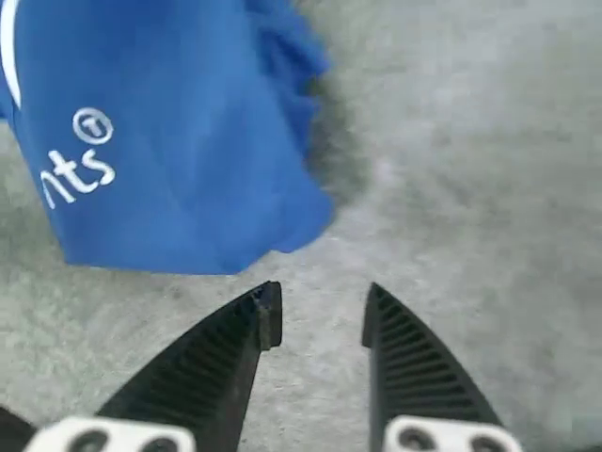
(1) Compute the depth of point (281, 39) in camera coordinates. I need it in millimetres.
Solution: Approx. 156 mm.
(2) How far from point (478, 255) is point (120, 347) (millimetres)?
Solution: Approx. 189 mm.
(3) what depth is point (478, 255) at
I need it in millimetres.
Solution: Approx. 207 mm.
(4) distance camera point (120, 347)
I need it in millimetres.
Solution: Approx. 225 mm.
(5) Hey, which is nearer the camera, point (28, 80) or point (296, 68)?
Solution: Point (28, 80).
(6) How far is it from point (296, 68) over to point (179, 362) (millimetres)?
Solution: Approx. 118 mm.
